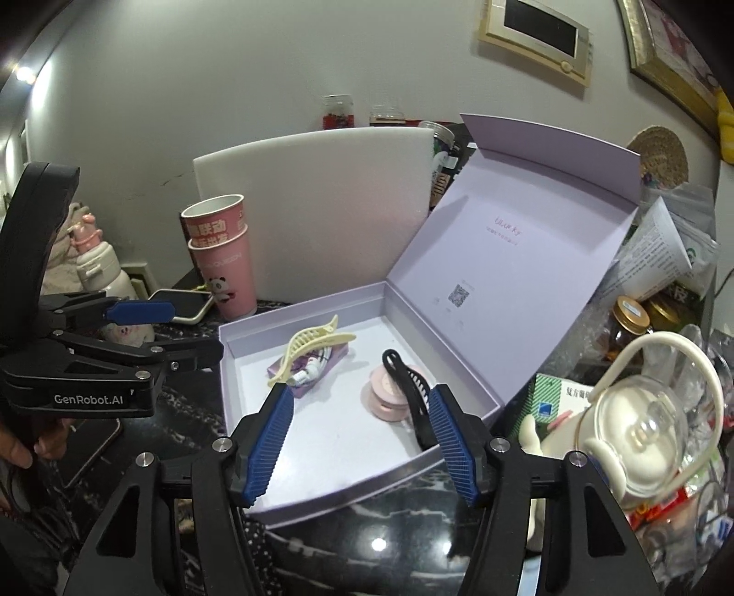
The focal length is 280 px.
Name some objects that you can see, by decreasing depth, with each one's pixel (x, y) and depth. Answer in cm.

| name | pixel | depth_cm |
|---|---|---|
| glass jar | [338, 109] | 41.5 |
| smartphone | [190, 306] | 40.6 |
| glass jar | [380, 115] | 37.3 |
| glass jar | [443, 138] | 34.2 |
| pink paper cup | [225, 268] | 33.8 |
| white foam sheet | [327, 212] | 33.7 |
| pale yellow hair clip | [307, 340] | 30.3 |
| pink paper cup | [217, 220] | 29.5 |
| pink round case | [386, 400] | 25.4 |
| white foam sheet | [333, 443] | 25.2 |
| black hair clip | [415, 389] | 24.1 |
| lavender cardboard box | [527, 231] | 23.1 |

